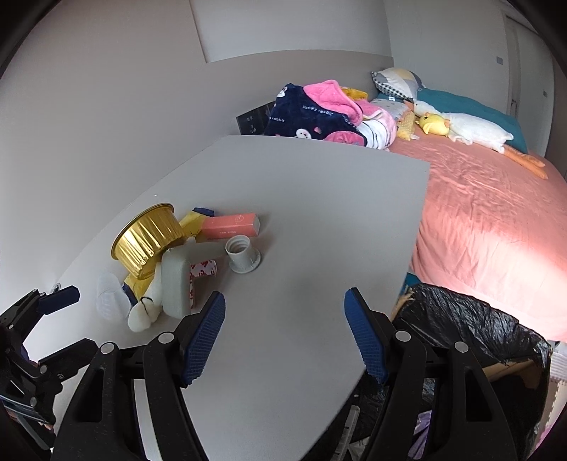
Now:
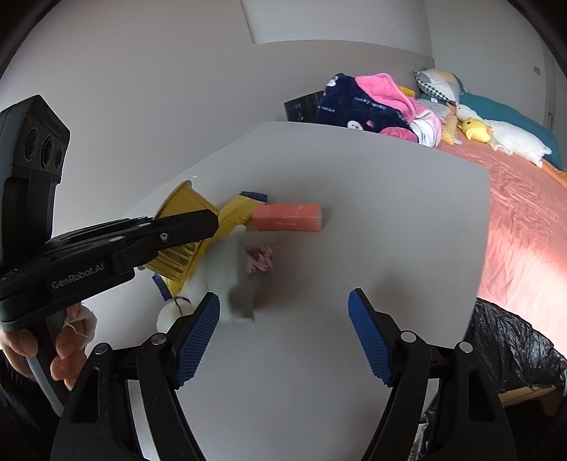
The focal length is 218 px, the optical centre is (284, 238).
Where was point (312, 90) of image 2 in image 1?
[263, 102]
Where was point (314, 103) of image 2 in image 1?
[266, 114]
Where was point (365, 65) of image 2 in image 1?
[321, 71]
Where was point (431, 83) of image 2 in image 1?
[388, 82]
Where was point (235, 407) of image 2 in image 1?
[195, 387]
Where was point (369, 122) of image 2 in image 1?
[316, 129]
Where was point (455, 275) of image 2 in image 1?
[381, 263]
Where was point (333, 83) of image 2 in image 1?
[283, 94]
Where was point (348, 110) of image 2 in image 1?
[297, 118]
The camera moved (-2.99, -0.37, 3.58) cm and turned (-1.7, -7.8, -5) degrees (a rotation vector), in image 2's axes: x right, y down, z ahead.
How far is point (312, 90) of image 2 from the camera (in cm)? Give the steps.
Match in image 1: (263, 102)
Lens distortion: too large to triangulate
Depth by eye ≈ 53.6 cm
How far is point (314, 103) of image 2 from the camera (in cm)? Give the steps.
Match in image 1: (266, 114)
Lens distortion: too large to triangulate
Depth by eye ≈ 55.0 cm
